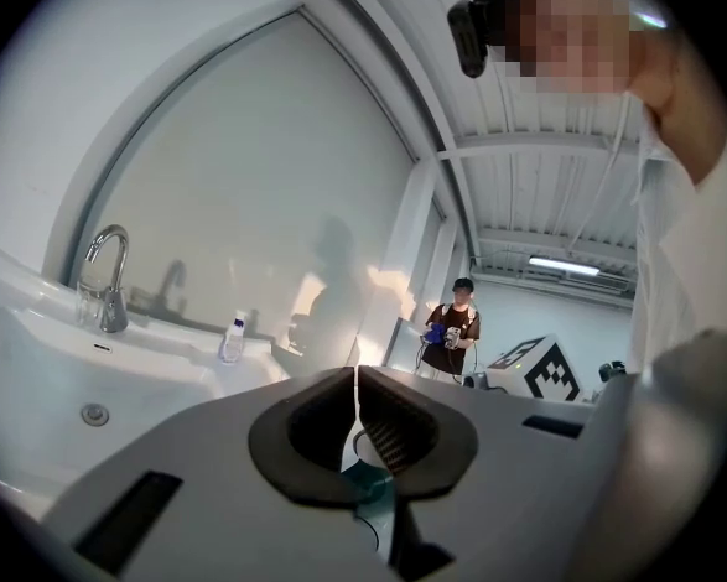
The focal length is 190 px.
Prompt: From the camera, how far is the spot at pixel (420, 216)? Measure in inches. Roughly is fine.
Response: 54 in

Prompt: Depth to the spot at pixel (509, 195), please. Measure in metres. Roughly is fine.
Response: 1.71 m

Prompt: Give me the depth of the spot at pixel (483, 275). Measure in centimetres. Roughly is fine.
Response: 324 cm

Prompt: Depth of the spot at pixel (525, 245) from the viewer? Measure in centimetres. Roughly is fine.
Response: 218 cm

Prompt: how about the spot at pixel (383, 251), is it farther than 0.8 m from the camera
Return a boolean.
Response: true

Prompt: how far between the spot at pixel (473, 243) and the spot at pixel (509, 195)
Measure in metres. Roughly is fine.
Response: 1.03 m

